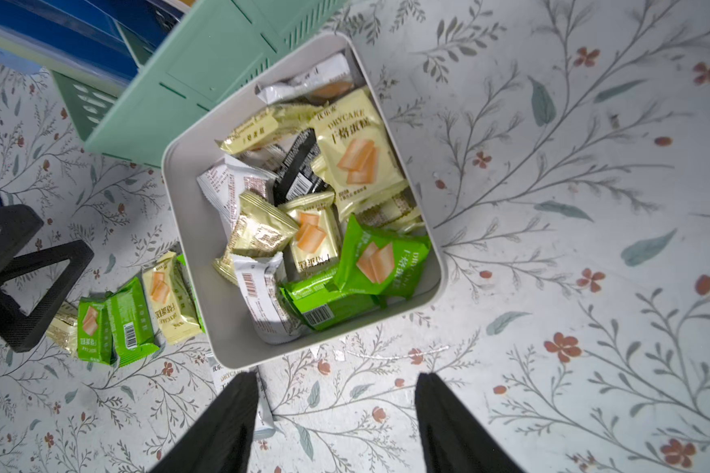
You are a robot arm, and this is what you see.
The gap from the gripper tips to the pale yellow packet @ (x=171, y=304) is around 10 inches.
Relative to the jaws, the side-to-side position of the storage box @ (x=192, y=152) is 5 inches left.
The camera is separated from the storage box @ (x=192, y=152) by 10 inches.
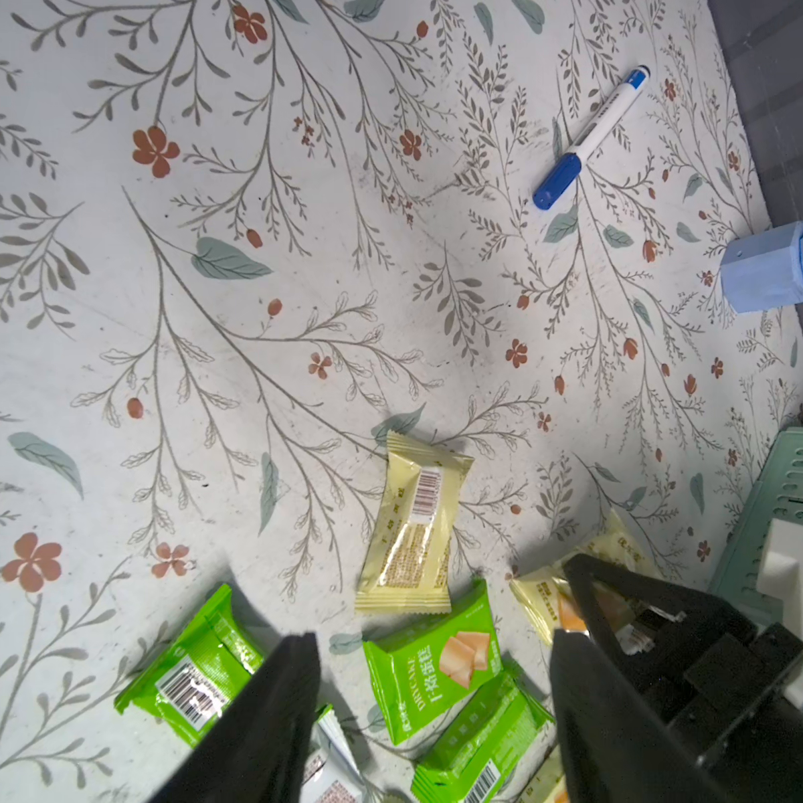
The gap from the gripper tips to the pale yellow packet @ (x=543, y=589) is around 8 inches.
